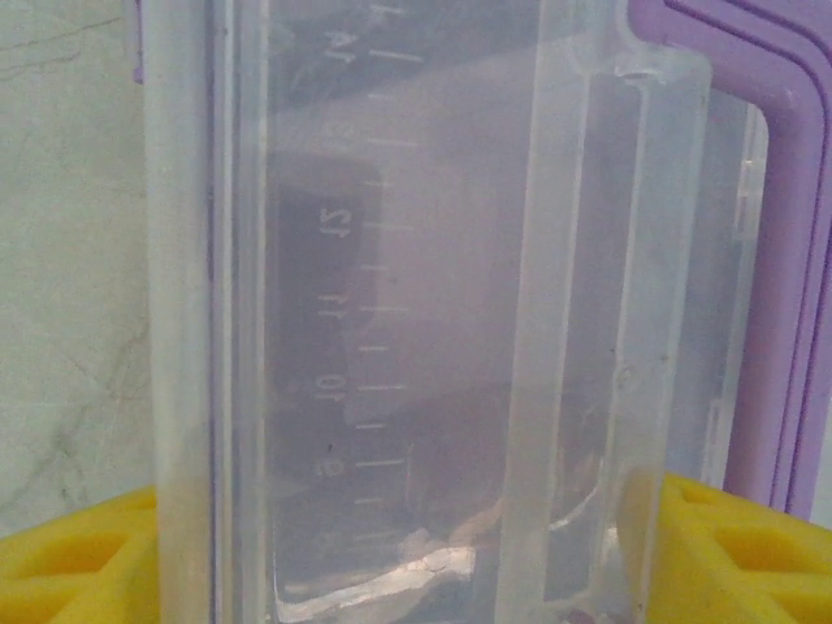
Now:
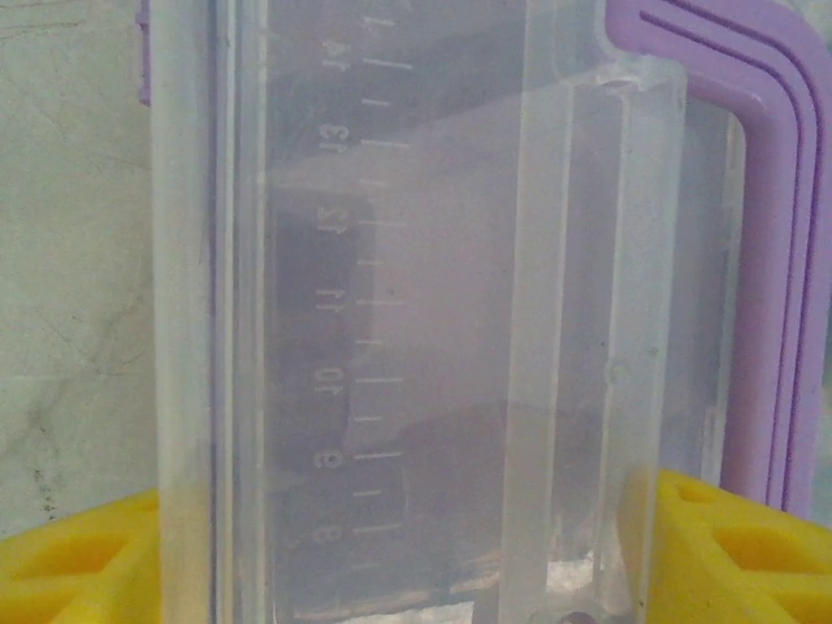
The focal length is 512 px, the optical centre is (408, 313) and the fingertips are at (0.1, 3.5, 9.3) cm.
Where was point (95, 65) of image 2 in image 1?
[92, 98]
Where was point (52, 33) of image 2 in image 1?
[49, 69]
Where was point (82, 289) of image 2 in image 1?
[94, 320]
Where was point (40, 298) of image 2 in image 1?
[56, 330]
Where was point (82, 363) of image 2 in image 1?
[98, 389]
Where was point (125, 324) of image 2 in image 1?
[136, 351]
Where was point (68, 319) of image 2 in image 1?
[83, 348]
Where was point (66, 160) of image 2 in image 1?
[71, 196]
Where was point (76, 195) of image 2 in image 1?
[82, 230]
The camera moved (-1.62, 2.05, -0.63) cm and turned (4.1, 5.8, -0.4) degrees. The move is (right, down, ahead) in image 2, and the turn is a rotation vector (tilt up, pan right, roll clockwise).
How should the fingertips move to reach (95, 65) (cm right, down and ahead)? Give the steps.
Match in image 1: (92, 98)
Lens distortion: small
With the camera's turn undone = (92, 98) rotated by (-4.1, -5.8, 0.4) degrees = (27, 124)
Shift in x = 27 - 95 = -68 px
Pixels from centre = 27 - 408 = -381 px
Depth = (focal length * move right - pixels from centre * move ahead) / shift = (512 * (-1.62) - (-381) * (-0.63)) / (-68) = (-829.44 - 240.03) / (-68) = -1069.47 / (-68) = 15.7 cm
Right of the camera = (x - centre x) * depth / focal length = (95 - 408) * 15.7 / 512 = -9.6 cm
Down from the camera = (y - centre y) * depth / focal length = (65 - 313) * 15.7 / 512 = -7.6 cm
From the fingertips = (right, down, depth) - fingertips = (-9.6, -7.6, 15.7) - (0.1, 3.5, 9.3) = (-9.7, -11.1, 6.4) cm
Between the fingers? no
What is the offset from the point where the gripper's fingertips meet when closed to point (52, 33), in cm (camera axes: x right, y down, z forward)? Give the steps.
Match in image 1: (49, 69)
Lens distortion: small
With the camera's turn undone = (49, 69) rotated by (-4.1, -5.8, 0.4) degrees = (-19, 92)
Shift in x = -19 - 52 = -71 px
Pixels from centre = -19 - 408 = -427 px
Depth = (focal length * move right - pixels from centre * move ahead) / shift = (512 * (-1.62) - (-427) * (-0.63)) / (-71) = (-829.44 - 269.01) / (-71) = -1098.45 / (-71) = 15.5 cm
Right of the camera: about -10.9 cm
Down from the camera: about -8.6 cm
From the fingertips = (right, down, depth) - fingertips = (-10.9, -8.6, 15.5) - (0.1, 3.5, 9.3) = (-11.0, -12.1, 6.2) cm
Between the fingers? no
